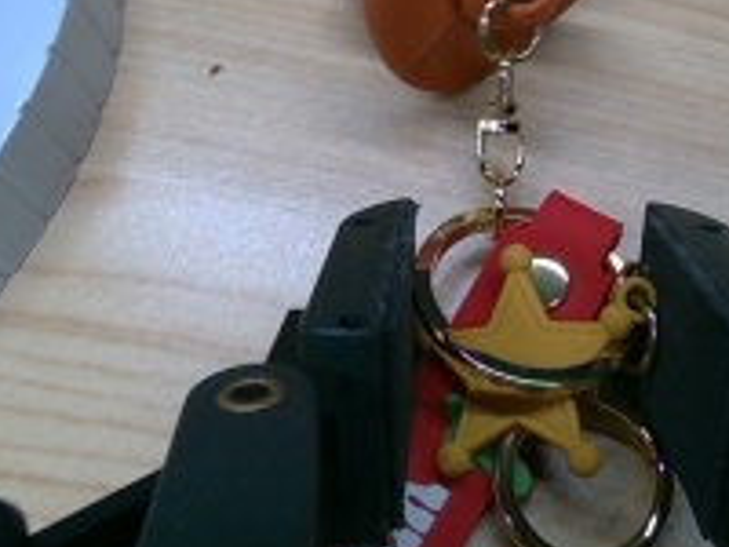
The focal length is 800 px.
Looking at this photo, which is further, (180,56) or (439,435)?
(180,56)

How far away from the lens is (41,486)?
110 millimetres

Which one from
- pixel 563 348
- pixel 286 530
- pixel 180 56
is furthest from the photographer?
pixel 180 56

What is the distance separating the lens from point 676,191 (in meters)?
0.12

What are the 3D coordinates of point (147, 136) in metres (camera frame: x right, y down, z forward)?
(-0.034, -0.022, 0.129)

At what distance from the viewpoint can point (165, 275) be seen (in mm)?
120

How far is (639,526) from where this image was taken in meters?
0.10

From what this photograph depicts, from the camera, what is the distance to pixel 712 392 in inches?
2.80

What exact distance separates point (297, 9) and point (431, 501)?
87 mm

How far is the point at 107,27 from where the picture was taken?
132 millimetres

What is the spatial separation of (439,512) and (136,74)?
8.6cm

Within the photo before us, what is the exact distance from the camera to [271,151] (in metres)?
0.13

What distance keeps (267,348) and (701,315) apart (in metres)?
0.06

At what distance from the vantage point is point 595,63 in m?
0.13

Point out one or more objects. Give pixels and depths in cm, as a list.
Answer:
- red strap (461,501): 8.9 cm
- yellow star (523,355): 8.6 cm

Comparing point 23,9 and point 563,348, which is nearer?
point 563,348

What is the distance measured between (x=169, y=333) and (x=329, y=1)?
0.06m

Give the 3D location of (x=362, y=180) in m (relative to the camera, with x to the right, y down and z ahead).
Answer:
(0.000, -0.014, 0.122)
